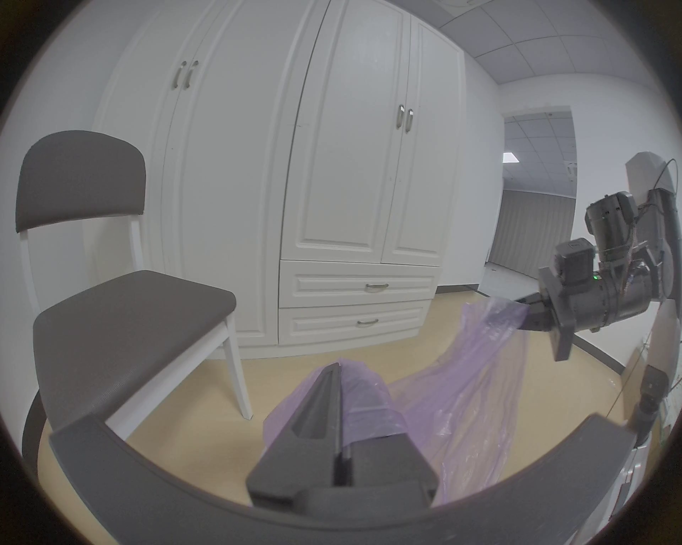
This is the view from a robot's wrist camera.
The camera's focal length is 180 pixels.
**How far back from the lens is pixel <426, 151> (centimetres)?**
~65.0 centimetres.

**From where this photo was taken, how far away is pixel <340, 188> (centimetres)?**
~59.2 centimetres.

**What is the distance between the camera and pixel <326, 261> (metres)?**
~0.661 metres.

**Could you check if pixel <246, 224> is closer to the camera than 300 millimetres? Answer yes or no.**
No.

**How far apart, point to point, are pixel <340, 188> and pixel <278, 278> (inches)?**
~14.7 inches.

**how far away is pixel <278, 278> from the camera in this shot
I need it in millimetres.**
~621 millimetres.

